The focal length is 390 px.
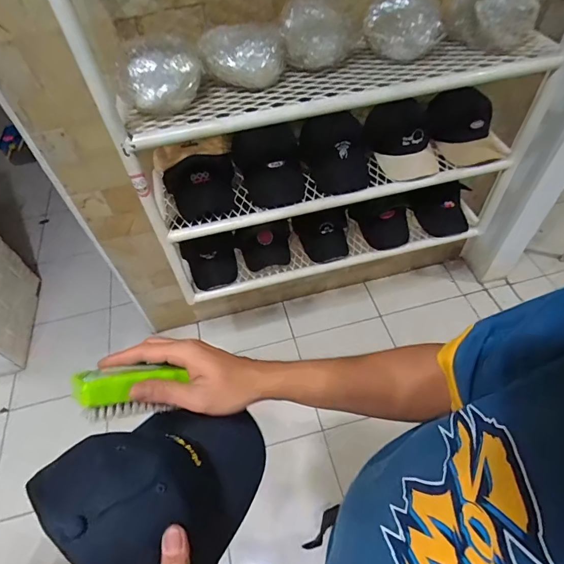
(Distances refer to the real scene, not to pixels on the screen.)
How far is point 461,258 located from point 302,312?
0.835 meters

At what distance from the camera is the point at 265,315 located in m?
1.737

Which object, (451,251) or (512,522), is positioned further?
(451,251)

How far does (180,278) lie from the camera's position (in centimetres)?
109.7

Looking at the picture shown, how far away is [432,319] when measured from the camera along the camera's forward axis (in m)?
1.736

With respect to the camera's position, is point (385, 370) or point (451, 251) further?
point (451, 251)

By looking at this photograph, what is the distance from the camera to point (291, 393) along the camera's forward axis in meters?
0.404

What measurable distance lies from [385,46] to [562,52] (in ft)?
1.301

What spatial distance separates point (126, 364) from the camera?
1.247 ft

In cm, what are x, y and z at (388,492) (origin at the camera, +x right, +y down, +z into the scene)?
(9.3, 18.4, 34.5)

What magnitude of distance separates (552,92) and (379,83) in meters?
0.477

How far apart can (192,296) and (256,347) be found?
0.593 m

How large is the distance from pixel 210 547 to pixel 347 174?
0.942 m

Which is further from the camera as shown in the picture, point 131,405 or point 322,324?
point 322,324

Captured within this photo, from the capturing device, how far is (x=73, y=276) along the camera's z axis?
8.192ft

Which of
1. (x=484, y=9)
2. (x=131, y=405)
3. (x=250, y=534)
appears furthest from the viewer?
(x=250, y=534)

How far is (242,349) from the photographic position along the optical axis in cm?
166.5

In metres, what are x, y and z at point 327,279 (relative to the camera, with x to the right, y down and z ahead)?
(0.210, -0.010, 1.791)

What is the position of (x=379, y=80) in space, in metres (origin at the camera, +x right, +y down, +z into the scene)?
(0.211, -0.434, 0.825)

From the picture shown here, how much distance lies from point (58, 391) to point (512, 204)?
198.0 cm

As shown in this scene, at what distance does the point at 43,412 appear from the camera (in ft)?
5.115

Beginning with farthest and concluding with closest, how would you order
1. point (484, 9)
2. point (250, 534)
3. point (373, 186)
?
point (250, 534)
point (373, 186)
point (484, 9)

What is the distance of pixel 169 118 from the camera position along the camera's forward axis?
2.517 feet
